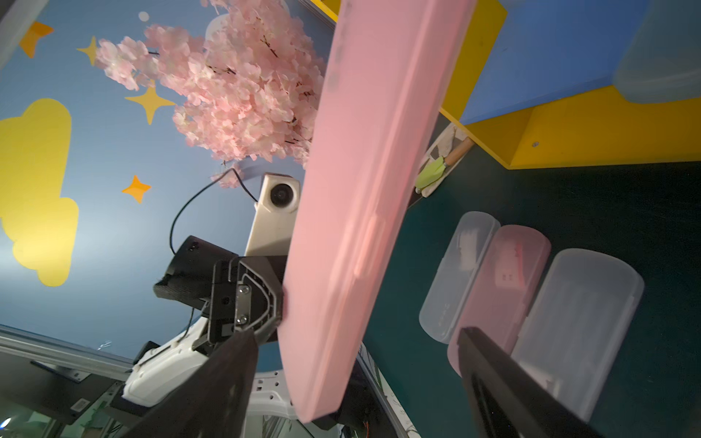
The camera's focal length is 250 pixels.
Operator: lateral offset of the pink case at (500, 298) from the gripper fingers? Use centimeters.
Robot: Close to 20.4 centimeters right.
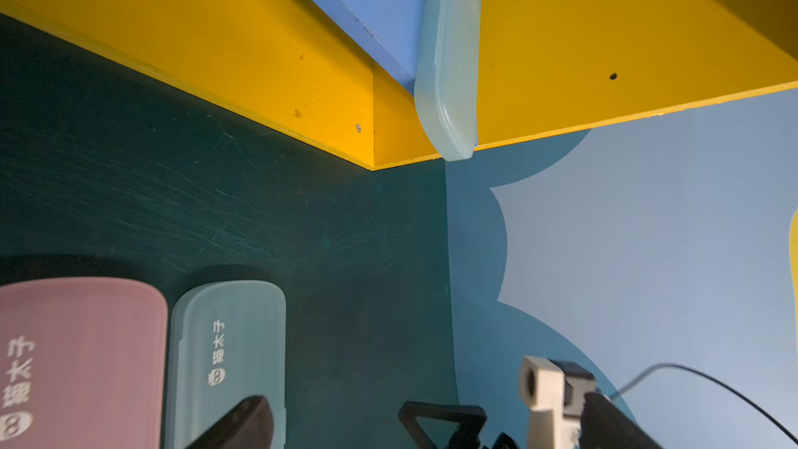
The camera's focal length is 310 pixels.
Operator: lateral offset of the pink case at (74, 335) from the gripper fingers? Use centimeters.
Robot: Close to 17.1 centimeters left.
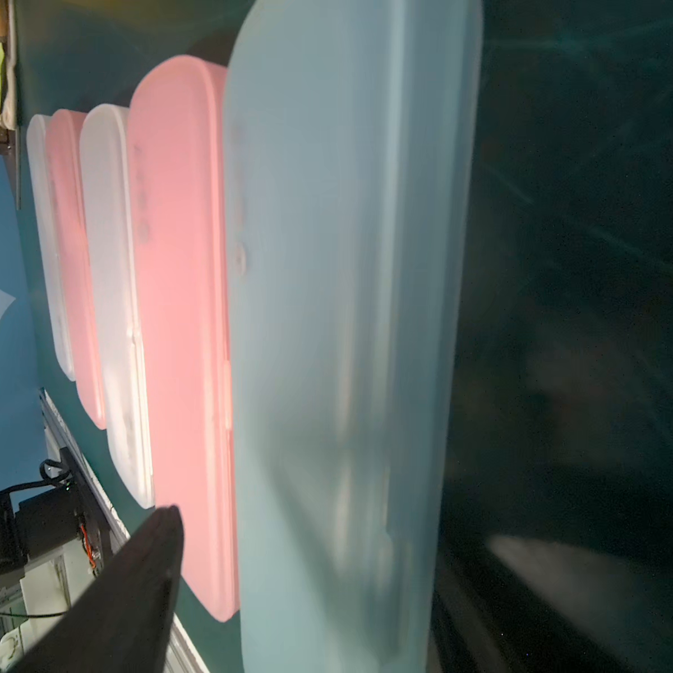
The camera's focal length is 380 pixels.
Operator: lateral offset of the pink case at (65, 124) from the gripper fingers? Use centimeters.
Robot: Close to 15.1 centimeters left.
